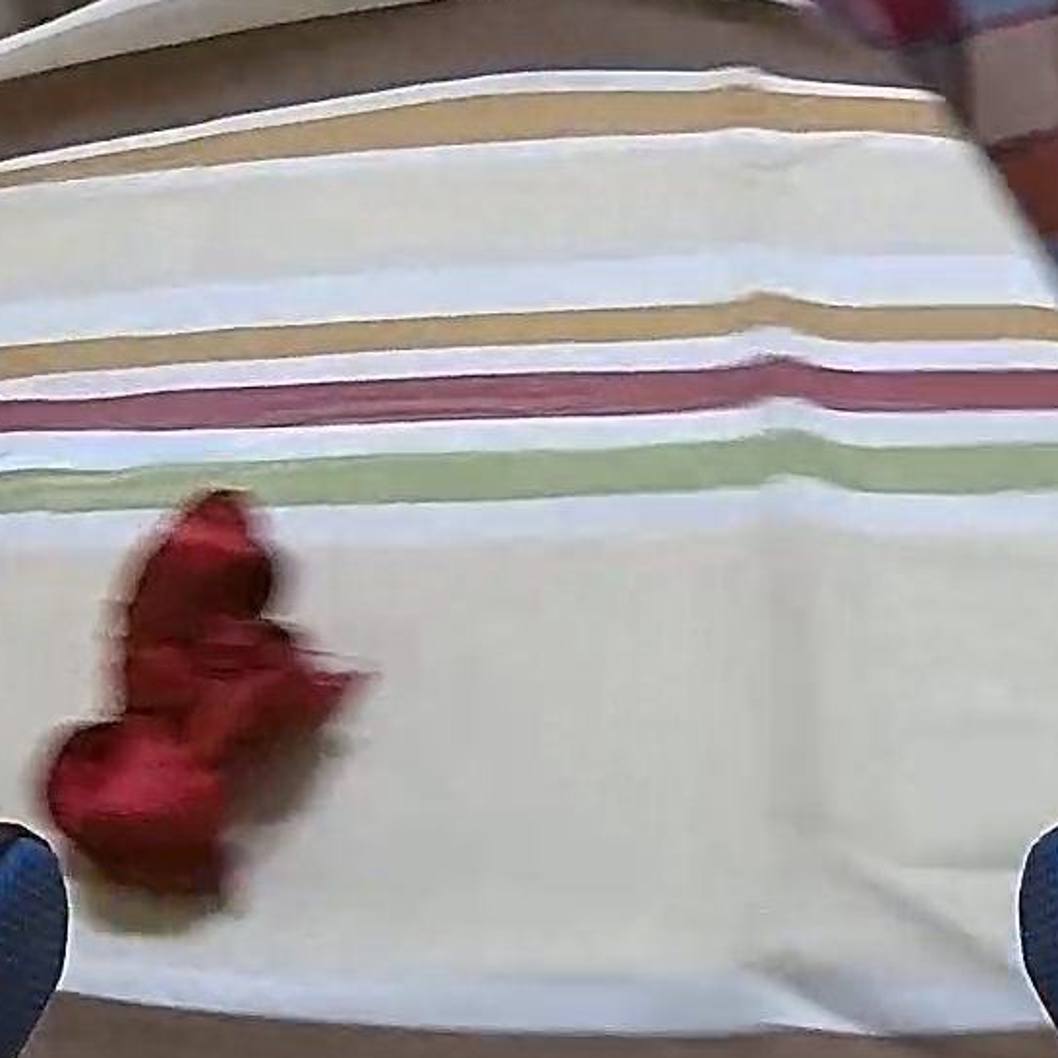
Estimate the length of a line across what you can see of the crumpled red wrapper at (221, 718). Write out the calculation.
Real size ≈ 2.9 cm
Edge pixels: (115, 647), (285, 761)
Apparent size = √((285 - 115)² + (761 - 647)²) = 205 px
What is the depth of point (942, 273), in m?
0.230
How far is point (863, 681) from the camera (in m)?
0.162
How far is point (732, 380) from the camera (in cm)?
21.2
